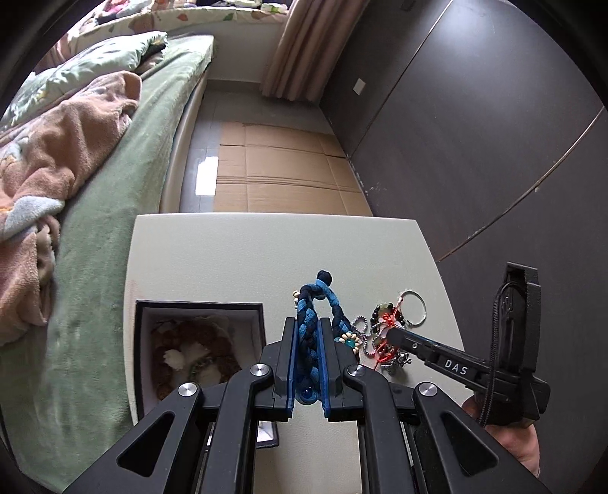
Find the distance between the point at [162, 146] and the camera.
Around 33.8 centimetres
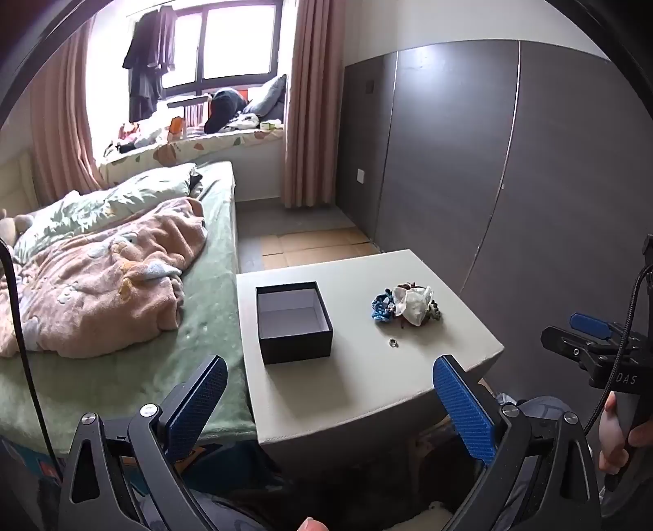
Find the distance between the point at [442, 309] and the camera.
Around 46.5 centimetres
